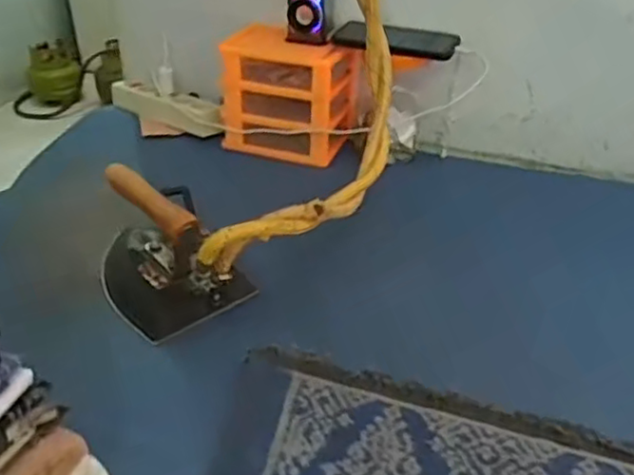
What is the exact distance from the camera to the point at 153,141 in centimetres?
102.4

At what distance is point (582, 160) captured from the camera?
0.962 meters

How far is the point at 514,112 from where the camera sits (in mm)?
983

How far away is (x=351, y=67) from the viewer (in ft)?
3.236

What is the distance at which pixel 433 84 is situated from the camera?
94.9 cm

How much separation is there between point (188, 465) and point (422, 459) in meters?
0.196

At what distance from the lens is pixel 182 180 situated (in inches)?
37.95

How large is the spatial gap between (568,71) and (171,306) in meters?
0.644

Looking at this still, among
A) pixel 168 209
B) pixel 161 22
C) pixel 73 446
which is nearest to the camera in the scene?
pixel 73 446

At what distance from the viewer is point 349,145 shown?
3.245 ft

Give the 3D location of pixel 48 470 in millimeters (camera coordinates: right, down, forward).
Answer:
(-184, 159, 444)

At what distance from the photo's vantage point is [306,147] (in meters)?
0.943

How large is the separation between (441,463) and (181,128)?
666 mm

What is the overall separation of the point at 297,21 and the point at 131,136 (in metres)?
0.317

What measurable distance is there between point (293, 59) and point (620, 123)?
1.546 ft

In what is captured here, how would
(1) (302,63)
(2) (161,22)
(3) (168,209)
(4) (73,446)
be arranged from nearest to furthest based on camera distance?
(4) (73,446), (3) (168,209), (1) (302,63), (2) (161,22)

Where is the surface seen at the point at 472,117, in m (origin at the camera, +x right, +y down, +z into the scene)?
(0.243, -0.188, 1.014)

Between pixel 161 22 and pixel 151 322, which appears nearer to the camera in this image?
pixel 151 322

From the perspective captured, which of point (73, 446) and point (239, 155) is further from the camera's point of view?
point (239, 155)

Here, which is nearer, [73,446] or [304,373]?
[73,446]

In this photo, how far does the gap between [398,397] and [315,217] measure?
0.207 metres

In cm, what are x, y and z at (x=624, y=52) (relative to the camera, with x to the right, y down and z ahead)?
(42.0, -25.3, 88.9)

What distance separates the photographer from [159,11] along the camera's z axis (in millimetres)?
1554
